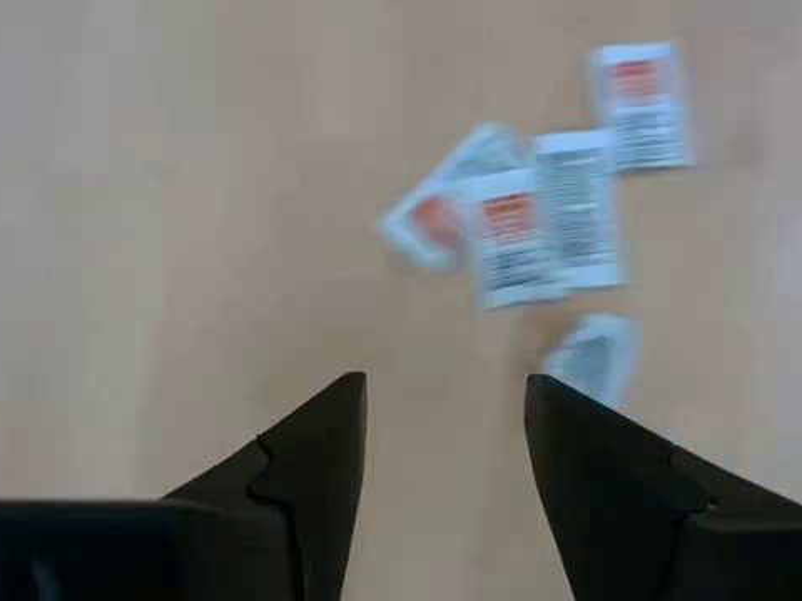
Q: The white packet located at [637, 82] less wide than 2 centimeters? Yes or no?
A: no
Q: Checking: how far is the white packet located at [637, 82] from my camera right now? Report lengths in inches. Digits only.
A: 9
